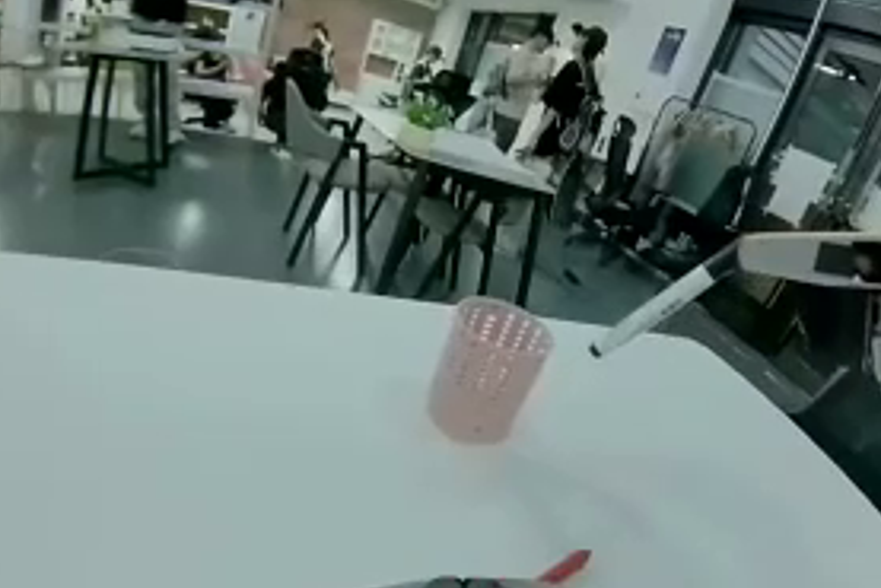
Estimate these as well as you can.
<question>Does a 0.045m opening suffice to grasp the holder at [488, 367] across its width? True or false?</question>
<answer>False.</answer>
<question>From the holder at [488, 367], how far is the red pen at [564, 567]? (in meters) Answer in a sentence.</question>
<answer>That's roughly 0.161m.</answer>
<question>The holder at [488, 367]: how long? (in meters) Tell me briefly.</question>
<answer>Best guess, 0.130m.</answer>
<question>Which one is more in the foreground, the holder at [488, 367] or the red pen at [564, 567]? Tell me briefly.</question>
<answer>Going with the red pen.</answer>
